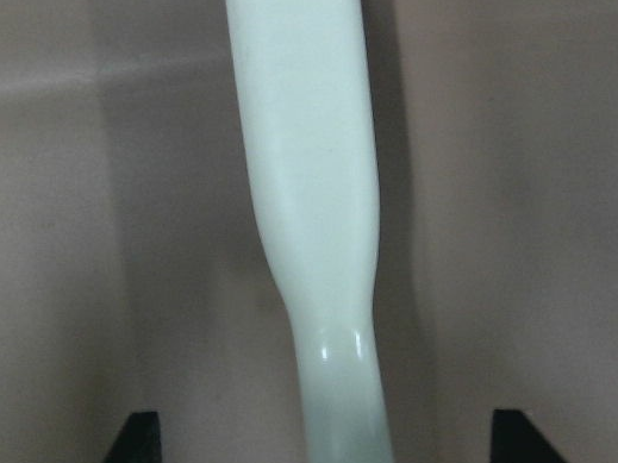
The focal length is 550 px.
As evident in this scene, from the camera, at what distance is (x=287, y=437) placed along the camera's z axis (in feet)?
0.729

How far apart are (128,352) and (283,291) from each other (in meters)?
0.091

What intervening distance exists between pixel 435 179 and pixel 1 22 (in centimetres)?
18.3

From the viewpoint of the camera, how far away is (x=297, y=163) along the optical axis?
161 mm

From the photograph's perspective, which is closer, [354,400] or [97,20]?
[354,400]

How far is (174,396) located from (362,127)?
0.436ft

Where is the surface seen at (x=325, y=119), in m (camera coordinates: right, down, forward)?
(0.005, -0.033, 0.160)

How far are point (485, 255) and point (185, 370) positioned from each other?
128 mm

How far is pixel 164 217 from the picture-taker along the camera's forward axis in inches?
8.59

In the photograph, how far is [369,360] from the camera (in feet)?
0.543

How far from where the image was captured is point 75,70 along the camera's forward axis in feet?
0.706

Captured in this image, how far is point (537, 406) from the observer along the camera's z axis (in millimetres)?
223

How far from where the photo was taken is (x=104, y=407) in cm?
22.1

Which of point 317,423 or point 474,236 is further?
point 474,236

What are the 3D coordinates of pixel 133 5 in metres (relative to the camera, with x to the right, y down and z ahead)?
(-0.069, -0.089, 0.214)

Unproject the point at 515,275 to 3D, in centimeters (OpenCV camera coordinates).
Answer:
(8.1, 1.7, 22.1)

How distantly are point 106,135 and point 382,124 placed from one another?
10.9 centimetres

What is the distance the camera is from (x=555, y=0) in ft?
0.711

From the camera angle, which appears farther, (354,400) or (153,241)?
(153,241)

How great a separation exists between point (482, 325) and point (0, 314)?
0.193 m

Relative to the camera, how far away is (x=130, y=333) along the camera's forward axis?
0.220m
